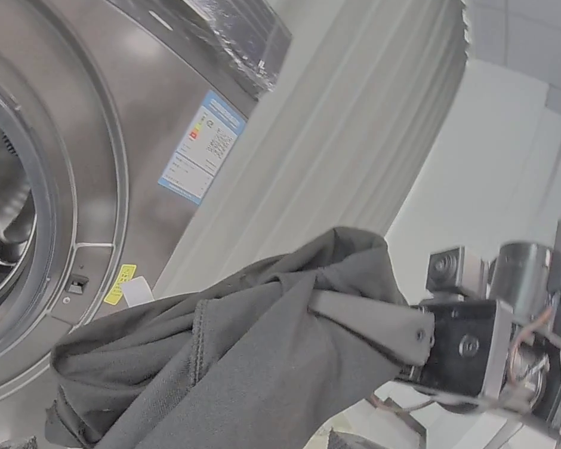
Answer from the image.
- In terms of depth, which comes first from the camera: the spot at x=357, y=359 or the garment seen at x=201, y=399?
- The nearer one is the garment seen at x=201, y=399.
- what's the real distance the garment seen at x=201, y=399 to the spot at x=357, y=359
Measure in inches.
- They're about 3.2 in apart.
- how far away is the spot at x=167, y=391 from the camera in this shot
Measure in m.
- Its depth is about 0.121 m.
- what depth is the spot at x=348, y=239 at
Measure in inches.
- 6.7 in or so.
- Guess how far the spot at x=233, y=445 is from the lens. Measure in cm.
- 10.1 cm, roughly.
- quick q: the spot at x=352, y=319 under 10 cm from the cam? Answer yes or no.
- no
